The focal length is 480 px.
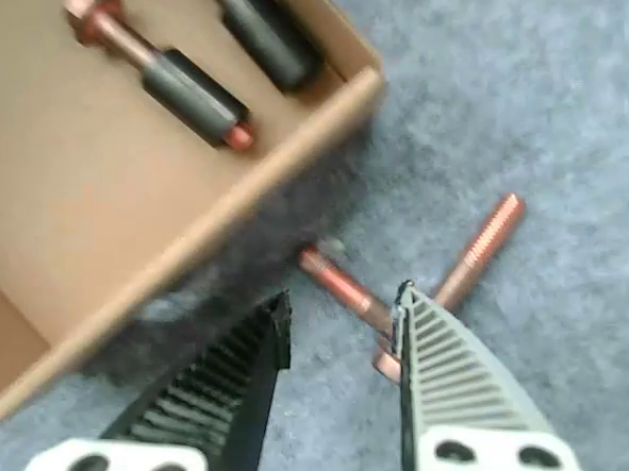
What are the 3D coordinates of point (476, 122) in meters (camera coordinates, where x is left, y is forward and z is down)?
(-0.056, 0.167, -0.039)

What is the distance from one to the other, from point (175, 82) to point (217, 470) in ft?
0.40

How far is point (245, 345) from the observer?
4.32 inches

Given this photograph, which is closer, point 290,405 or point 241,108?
point 241,108

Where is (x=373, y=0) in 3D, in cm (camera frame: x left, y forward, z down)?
(-2.0, 16.6, -8.1)

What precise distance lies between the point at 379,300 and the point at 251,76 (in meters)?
0.09

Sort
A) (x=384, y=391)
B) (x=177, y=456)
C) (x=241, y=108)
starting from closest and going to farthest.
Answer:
(x=177, y=456) < (x=241, y=108) < (x=384, y=391)

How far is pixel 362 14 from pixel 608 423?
0.17m

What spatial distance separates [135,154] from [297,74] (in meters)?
0.07

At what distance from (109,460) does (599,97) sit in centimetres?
17.6

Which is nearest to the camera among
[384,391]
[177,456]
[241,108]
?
[177,456]

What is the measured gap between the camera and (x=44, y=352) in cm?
17.9

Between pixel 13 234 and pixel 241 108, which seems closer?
pixel 241 108

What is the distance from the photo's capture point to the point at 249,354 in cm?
10.7

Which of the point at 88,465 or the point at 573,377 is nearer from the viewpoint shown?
the point at 88,465

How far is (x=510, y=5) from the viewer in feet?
0.53

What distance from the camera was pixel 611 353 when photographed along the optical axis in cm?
17.0

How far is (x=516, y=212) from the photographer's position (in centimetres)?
16.5

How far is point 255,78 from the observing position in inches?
6.70

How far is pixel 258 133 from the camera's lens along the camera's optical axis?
0.563 ft

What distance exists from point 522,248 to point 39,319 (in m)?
0.18

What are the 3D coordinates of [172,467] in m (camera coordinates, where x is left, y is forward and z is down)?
(0.022, 0.073, 0.035)

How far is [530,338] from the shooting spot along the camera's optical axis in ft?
0.56
